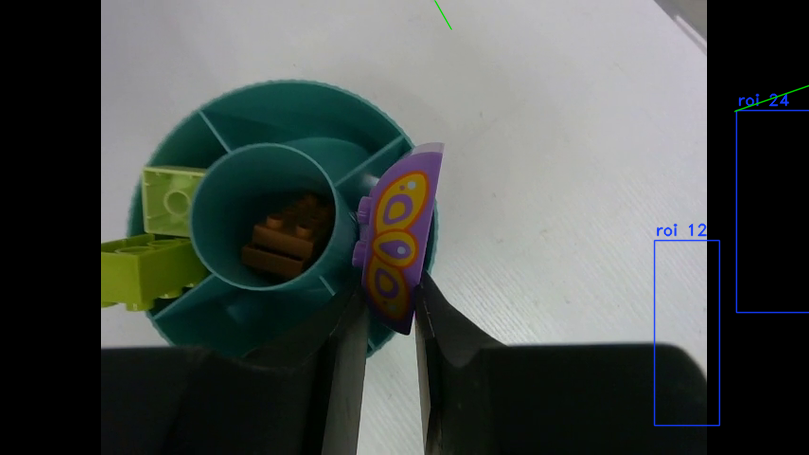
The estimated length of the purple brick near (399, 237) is 54 mm.
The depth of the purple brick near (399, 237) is 119 mm.
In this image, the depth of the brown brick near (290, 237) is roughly 181 mm.
